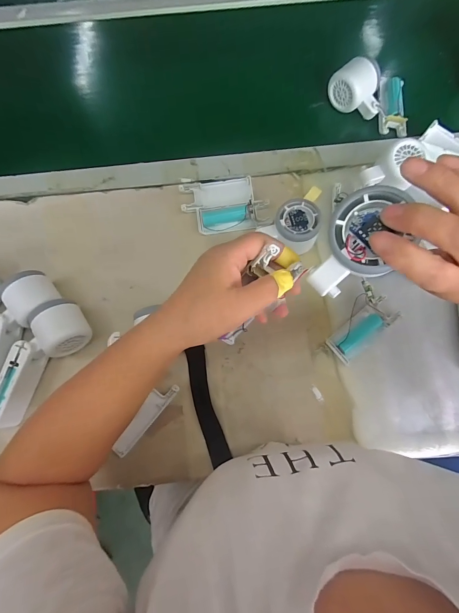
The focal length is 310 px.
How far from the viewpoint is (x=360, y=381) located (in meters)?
0.398

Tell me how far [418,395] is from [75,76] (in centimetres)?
85.1

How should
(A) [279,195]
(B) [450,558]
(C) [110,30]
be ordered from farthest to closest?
(C) [110,30]
(A) [279,195]
(B) [450,558]

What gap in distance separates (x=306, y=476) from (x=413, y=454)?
207 mm

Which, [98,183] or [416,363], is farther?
[98,183]

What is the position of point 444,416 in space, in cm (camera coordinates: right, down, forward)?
(26.3, 13.4, 38.4)

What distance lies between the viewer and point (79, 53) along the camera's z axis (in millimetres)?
630

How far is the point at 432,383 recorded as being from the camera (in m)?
0.397

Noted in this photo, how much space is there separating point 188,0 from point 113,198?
0.462m

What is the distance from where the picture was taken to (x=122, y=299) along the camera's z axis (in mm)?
436

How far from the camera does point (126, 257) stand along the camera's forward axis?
0.451 metres

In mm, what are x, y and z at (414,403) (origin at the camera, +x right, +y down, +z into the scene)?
(230, 120, 390)

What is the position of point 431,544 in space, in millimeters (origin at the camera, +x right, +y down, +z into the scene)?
(134, 157, 208)

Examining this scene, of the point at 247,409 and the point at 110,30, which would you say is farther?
the point at 110,30

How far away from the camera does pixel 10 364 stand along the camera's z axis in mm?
378

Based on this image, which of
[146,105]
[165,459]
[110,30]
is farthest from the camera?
[146,105]

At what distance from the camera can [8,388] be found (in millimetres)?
373

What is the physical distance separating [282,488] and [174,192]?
39.6 centimetres

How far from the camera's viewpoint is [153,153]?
2.535 feet

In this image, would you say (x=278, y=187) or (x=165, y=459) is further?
(x=278, y=187)

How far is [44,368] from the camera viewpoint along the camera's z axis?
0.409 meters

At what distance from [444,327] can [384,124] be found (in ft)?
1.035

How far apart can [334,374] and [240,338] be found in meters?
0.129
